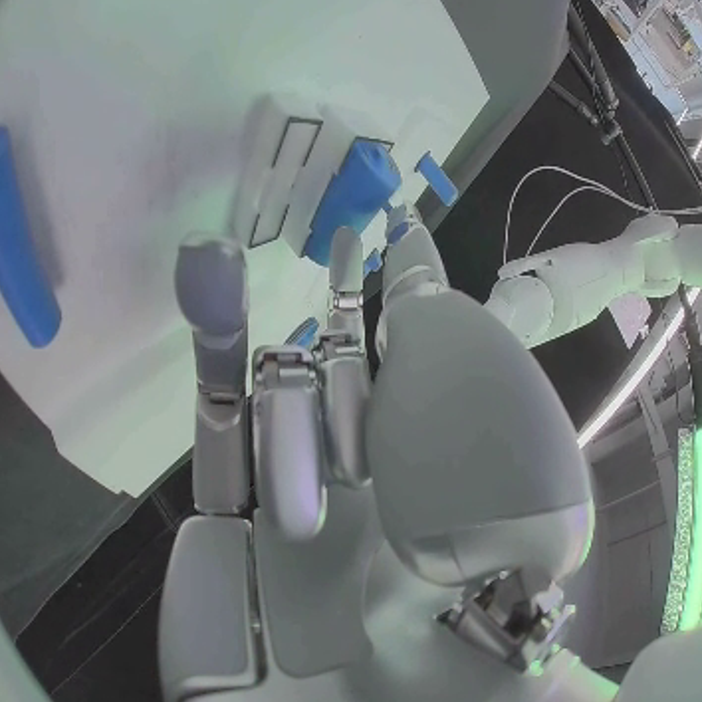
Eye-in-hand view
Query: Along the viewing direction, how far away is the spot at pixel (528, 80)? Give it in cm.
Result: I'd say 25.8 centimetres.
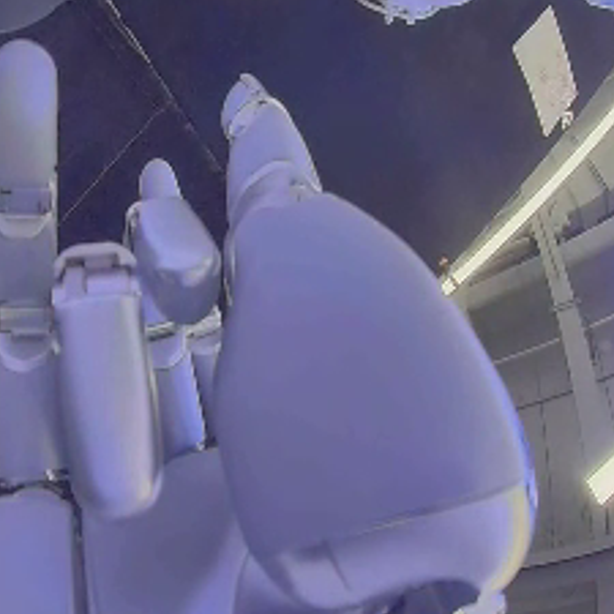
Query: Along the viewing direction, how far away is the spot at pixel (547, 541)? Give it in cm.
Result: I'd say 198.3 centimetres.
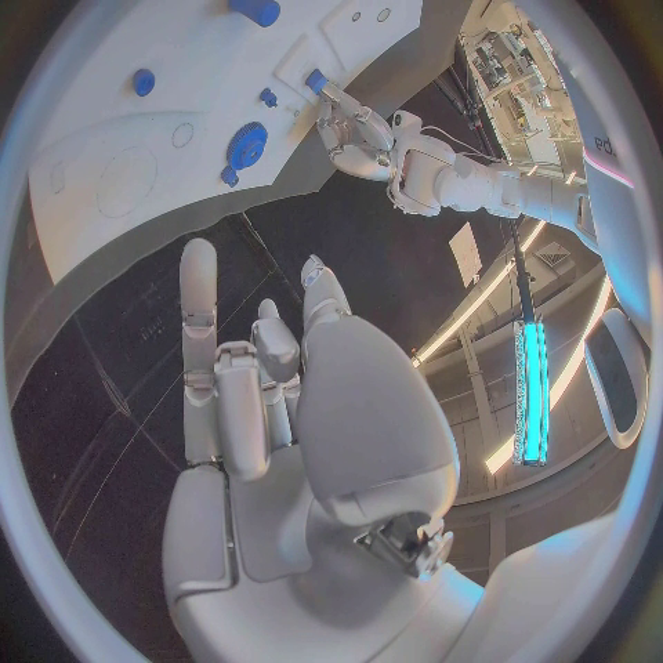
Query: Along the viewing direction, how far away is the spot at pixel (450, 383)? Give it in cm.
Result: I'd say 257.1 centimetres.
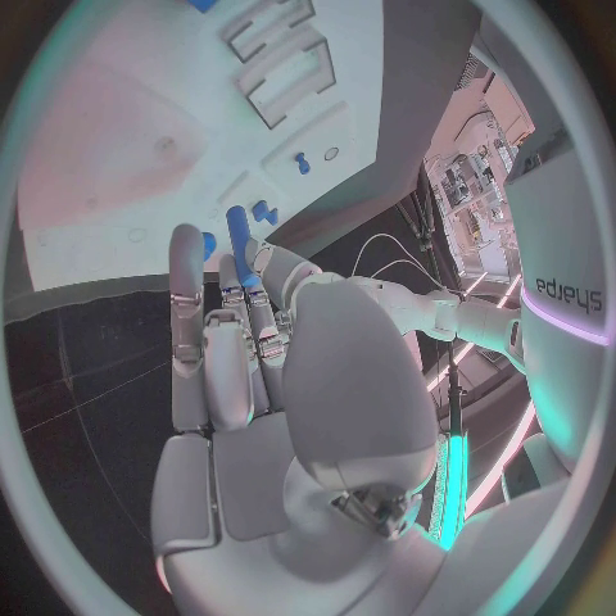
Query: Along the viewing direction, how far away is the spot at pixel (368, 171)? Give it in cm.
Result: I'd say 29.2 centimetres.
